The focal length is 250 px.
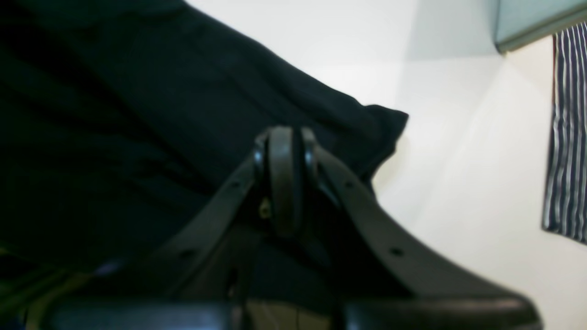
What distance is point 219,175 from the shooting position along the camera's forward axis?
0.649ft

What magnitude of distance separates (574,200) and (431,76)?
0.302 metres

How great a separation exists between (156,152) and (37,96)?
0.087m

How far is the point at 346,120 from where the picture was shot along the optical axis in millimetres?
234

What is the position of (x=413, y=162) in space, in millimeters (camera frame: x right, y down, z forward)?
(131, -3, 277)

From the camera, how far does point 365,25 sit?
27.2cm

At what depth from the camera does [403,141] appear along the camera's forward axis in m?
0.275

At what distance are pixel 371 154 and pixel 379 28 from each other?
0.146 metres

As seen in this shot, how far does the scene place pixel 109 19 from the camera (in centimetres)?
19.2

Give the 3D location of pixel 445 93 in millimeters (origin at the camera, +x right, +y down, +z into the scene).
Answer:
(180, -86, 299)

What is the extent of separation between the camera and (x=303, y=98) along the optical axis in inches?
9.03

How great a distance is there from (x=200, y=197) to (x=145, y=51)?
0.125 meters

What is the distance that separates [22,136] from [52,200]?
1.93 inches

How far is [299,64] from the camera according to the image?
0.244 meters

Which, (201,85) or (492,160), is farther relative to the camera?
(492,160)

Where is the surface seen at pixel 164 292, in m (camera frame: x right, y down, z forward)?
(-0.024, 0.023, 0.046)

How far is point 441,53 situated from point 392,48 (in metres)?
0.071

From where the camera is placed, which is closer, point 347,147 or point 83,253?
point 83,253

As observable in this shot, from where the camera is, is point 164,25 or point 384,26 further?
point 384,26

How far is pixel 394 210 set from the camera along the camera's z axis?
0.264 m

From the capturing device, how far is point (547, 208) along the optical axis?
340 millimetres
